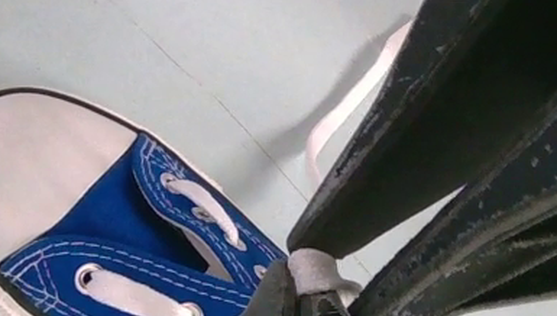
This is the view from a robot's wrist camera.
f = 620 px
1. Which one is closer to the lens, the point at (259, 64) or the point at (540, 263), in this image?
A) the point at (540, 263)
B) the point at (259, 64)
A
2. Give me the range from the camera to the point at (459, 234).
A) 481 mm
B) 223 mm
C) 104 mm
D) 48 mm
C
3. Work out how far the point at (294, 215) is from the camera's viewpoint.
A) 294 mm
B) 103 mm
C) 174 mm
A
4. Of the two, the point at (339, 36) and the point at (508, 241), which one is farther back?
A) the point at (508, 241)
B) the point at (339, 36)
B
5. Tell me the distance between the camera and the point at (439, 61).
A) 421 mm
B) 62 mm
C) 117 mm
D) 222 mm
C
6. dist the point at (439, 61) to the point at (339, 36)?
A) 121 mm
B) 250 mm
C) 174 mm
B
